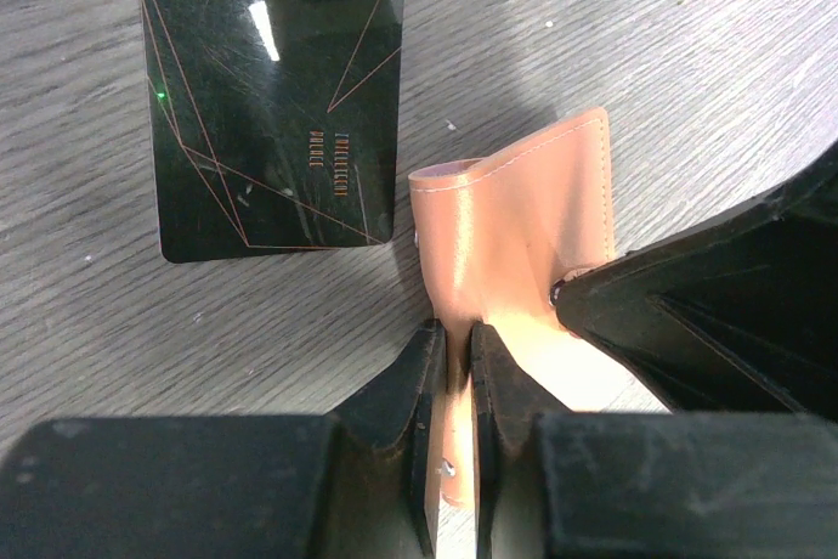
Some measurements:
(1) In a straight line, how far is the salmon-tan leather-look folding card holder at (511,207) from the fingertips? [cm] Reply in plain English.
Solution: Distance is 4 centimetres.
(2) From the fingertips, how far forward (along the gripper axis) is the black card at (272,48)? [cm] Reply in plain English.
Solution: Looks like 2 centimetres.
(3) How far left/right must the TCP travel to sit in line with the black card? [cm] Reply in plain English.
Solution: Best guess: 4 centimetres left.
